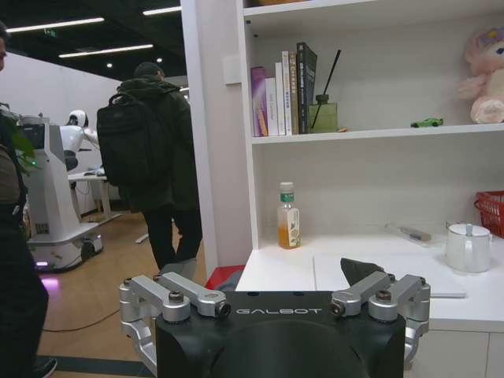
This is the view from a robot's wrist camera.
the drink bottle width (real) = 0.067 m.
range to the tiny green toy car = 0.863 m.
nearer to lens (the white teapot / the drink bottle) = The white teapot.
